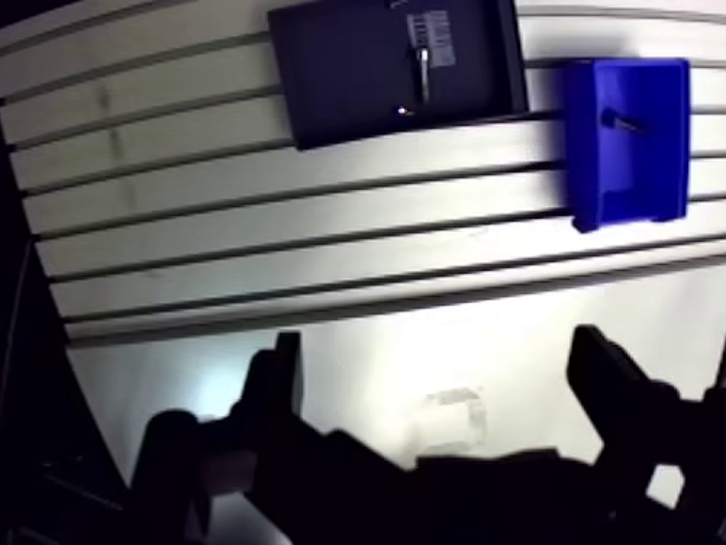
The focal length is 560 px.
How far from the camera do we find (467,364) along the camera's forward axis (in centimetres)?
58.9

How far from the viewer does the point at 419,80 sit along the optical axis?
0.465 metres

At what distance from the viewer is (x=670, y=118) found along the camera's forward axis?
45.0 centimetres

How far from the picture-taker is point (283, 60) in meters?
0.441

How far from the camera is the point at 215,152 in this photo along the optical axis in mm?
501

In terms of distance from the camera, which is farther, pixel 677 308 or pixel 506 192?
pixel 677 308

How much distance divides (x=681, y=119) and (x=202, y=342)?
0.520m

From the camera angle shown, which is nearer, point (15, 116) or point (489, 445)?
point (15, 116)

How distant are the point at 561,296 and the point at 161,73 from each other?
45.5cm

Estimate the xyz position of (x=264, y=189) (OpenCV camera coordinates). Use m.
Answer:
(-0.091, -0.078, 0.510)

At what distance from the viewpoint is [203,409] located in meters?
0.595

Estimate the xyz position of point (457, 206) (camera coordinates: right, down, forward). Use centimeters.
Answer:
(9.1, -6.3, 52.9)

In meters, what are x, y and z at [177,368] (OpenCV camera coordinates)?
(-0.199, 0.104, 0.571)

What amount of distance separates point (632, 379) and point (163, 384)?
1.772 ft

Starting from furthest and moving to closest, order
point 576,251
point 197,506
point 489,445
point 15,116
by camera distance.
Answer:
1. point 489,445
2. point 576,251
3. point 15,116
4. point 197,506

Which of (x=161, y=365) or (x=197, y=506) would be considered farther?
(x=161, y=365)

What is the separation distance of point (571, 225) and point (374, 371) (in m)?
0.258

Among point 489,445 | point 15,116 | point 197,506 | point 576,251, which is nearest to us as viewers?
point 197,506

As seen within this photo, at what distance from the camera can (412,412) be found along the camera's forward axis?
2.003 ft

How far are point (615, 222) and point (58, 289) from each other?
581mm

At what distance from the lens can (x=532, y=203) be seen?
531mm

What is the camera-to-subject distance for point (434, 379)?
0.594 meters

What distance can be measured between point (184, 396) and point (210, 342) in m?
0.083
